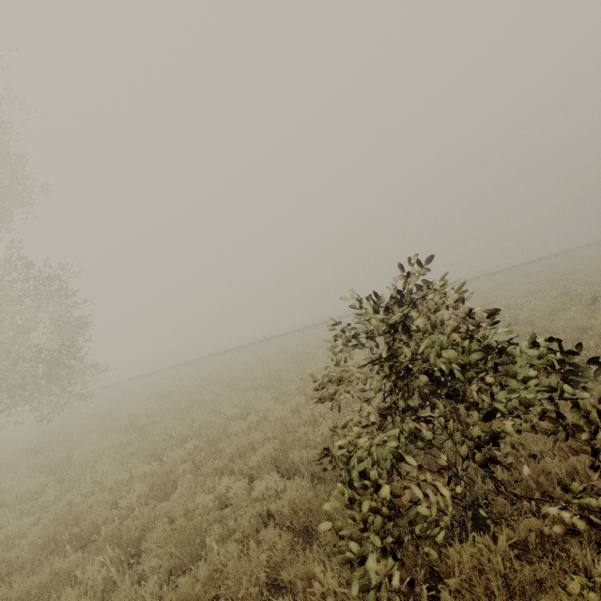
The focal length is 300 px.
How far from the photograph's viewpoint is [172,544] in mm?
4066

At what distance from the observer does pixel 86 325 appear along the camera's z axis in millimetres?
16078

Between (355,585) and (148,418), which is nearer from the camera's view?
(355,585)

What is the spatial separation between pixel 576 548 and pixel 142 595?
14.9 feet

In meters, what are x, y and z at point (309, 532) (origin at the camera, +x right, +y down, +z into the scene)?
(0.12, 3.23, 4.18)

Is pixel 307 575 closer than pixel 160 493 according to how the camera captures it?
Yes

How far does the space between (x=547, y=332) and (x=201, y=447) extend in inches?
411

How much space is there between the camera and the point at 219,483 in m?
5.70

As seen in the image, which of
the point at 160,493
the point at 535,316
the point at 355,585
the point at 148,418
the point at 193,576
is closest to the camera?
the point at 355,585

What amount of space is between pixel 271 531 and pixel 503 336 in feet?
29.2

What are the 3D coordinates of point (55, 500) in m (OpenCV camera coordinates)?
(-5.64, 4.60, 6.93)

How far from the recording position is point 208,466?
5898 millimetres

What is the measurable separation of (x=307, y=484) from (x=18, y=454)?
15005 mm

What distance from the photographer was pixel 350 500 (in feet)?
8.96

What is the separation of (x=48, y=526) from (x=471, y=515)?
21.8 ft

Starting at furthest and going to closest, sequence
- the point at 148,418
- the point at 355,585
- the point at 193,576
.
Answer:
the point at 148,418, the point at 193,576, the point at 355,585

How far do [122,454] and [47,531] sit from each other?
145 inches

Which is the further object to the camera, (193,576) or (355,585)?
(193,576)

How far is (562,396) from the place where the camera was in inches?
124

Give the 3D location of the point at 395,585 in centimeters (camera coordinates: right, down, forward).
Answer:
(75, 225, 237)

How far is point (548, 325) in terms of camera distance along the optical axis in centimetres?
900

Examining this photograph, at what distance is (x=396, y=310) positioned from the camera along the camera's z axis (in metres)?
3.16

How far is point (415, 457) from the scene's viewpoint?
14.8 feet
